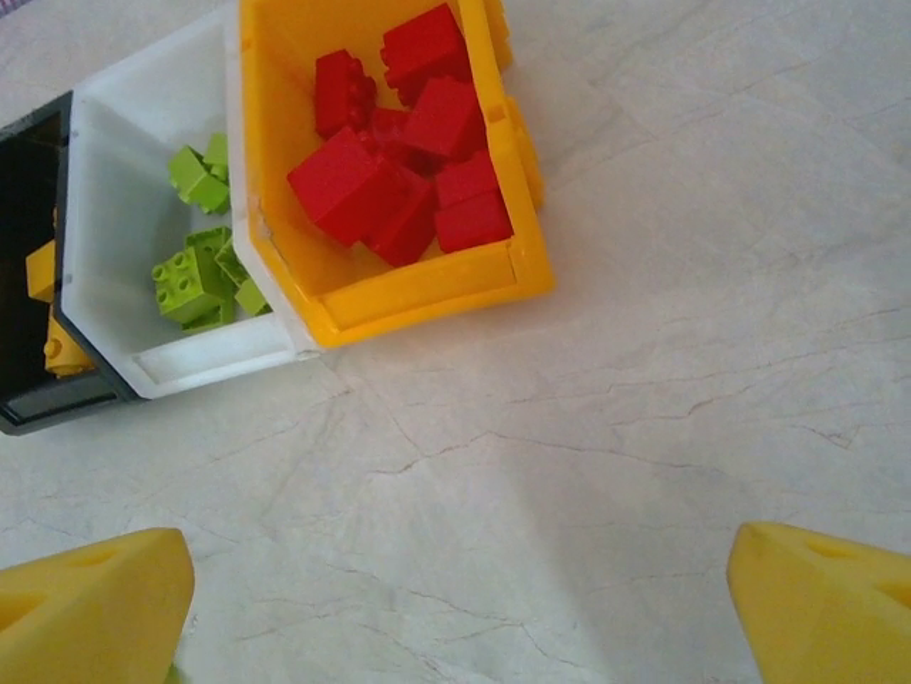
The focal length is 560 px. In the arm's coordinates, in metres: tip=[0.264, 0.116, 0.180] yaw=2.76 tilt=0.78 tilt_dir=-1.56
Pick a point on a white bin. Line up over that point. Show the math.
White bin: pixel (157, 103)
Spot straight below the gripper: (592, 513)
Gap right in the image: about -0.228 m
Gap up in the image: about 0.233 m
Image right, in the arm's axes = (cos(yaw), sin(yaw)) = (cos(2.76), sin(2.76)) = (-0.928, 0.372)
Image up, in the arm's axes = (-sin(yaw), cos(yaw)) = (-0.372, -0.928)
Move = gap right * image right + gap up * image up = -0.228 * (-0.928, 0.372) + 0.233 * (-0.372, -0.928) = (0.125, -0.301) m
Target = tip + move = (0.264, 0.116) + (0.125, -0.301) = (0.389, -0.185) m
Distance to move = sqrt(0.125^2 + (-0.301)^2) = 0.326 m
Already lined up (within 0.02 m)? 0.326 >= 0.02, so no
